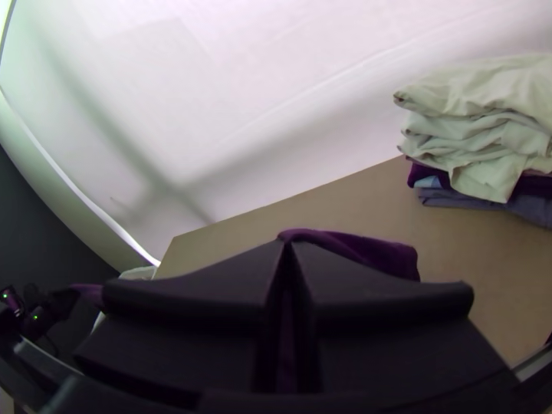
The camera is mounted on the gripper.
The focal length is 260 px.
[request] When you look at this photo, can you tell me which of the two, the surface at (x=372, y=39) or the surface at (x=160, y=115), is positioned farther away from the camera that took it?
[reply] The surface at (x=160, y=115), it's more distant.
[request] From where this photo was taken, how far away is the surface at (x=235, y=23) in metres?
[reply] About 0.469 metres from the camera.
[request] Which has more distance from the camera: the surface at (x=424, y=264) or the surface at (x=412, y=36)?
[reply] The surface at (x=412, y=36) sits farther back.
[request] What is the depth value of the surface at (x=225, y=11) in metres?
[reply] 0.449 metres or so.
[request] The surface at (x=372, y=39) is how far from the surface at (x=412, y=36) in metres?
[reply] 0.091 metres
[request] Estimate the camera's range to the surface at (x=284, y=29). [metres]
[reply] Its depth is about 0.467 metres.
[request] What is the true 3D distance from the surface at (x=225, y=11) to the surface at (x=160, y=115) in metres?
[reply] They're about 0.363 metres apart.
